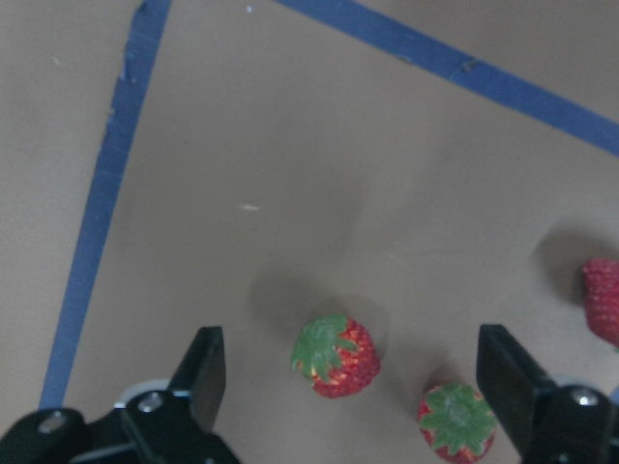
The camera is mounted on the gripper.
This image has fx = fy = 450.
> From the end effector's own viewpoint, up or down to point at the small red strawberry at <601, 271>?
up
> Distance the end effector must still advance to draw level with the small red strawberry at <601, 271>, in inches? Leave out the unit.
0.7
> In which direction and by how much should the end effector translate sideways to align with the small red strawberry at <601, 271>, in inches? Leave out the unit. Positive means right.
3.7
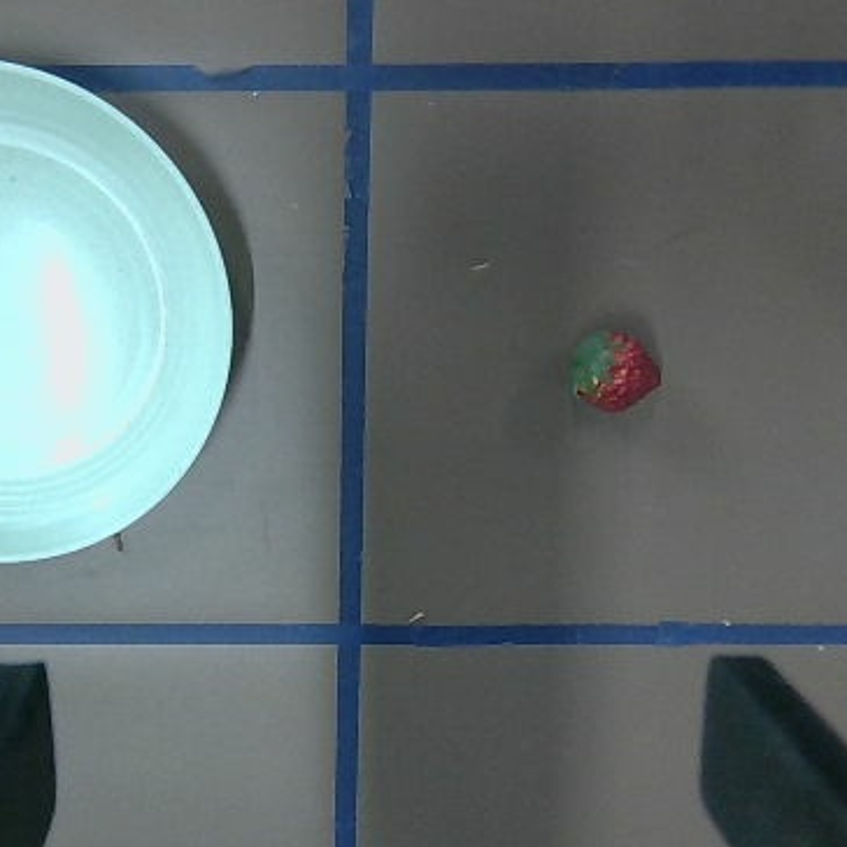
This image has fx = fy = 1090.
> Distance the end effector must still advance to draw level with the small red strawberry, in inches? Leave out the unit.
10.7
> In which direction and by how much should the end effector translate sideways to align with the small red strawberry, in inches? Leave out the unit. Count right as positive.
4.2
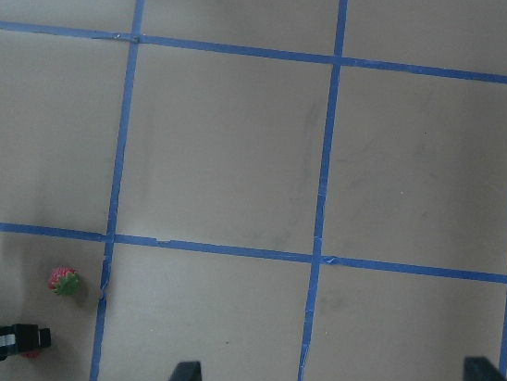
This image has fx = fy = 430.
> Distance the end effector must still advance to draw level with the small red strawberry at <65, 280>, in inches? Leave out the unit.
12.2
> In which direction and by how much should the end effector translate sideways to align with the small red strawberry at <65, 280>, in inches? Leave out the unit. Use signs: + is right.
-10.7
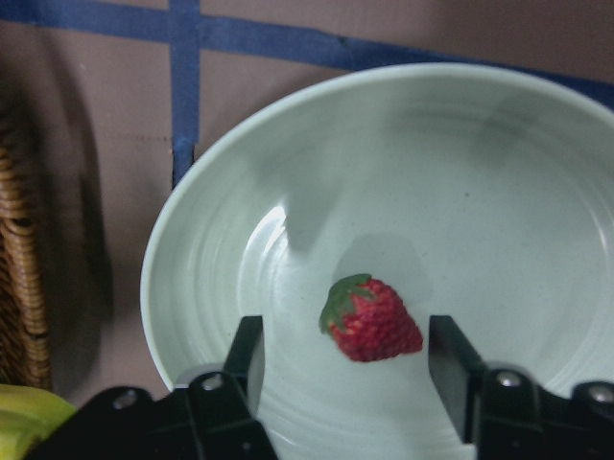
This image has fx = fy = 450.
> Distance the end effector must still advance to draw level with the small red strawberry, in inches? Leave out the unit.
0.4
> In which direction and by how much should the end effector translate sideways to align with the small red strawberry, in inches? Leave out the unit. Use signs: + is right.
0.3
